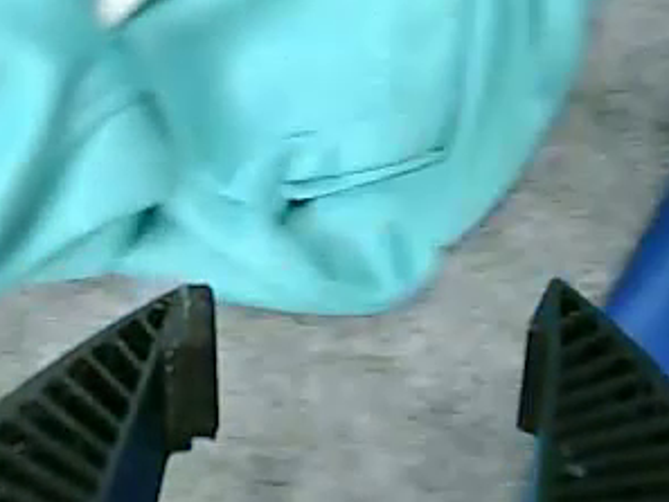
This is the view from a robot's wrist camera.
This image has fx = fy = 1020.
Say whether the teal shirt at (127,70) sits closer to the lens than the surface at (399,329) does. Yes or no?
Yes.
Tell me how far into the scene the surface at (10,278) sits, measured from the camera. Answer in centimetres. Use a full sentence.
From the viewpoint of this photo, the surface at (10,278) is 17 cm away.
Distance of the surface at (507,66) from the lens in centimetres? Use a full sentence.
The range from the camera to the surface at (507,66) is 19 cm.
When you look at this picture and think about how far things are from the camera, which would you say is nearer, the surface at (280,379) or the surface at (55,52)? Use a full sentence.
Comparing how far the surface at (280,379) and the surface at (55,52) are from the camera, the nearer is the surface at (55,52).
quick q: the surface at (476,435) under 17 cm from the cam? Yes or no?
No.
